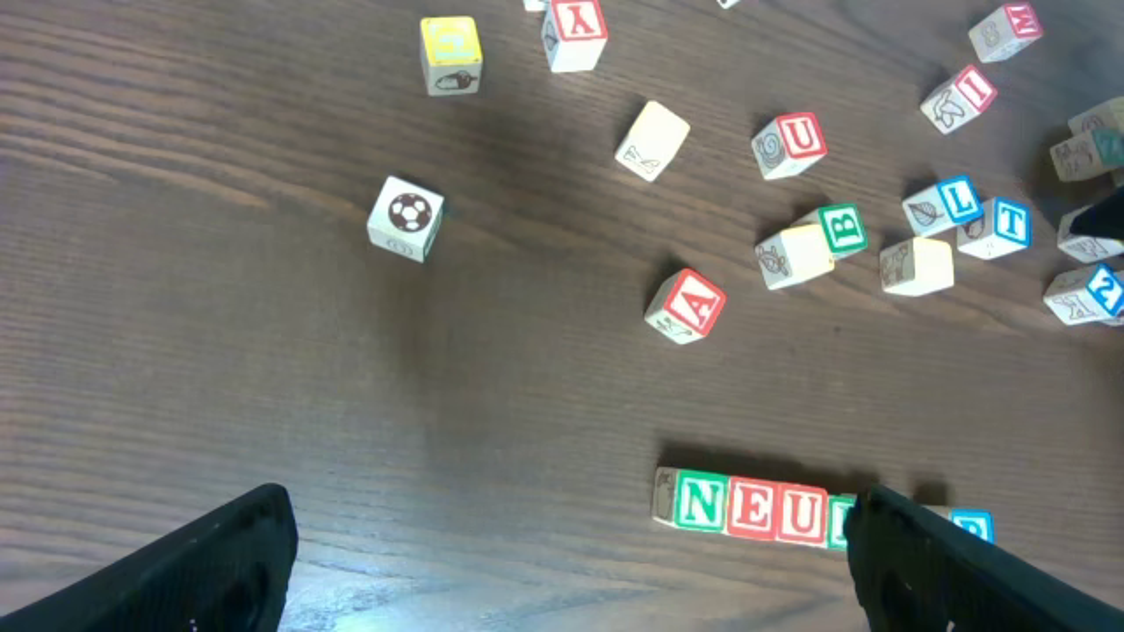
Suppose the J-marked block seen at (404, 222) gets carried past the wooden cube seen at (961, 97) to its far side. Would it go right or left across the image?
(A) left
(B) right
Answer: B
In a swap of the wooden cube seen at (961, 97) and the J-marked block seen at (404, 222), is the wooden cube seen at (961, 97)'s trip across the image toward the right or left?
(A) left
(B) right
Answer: A
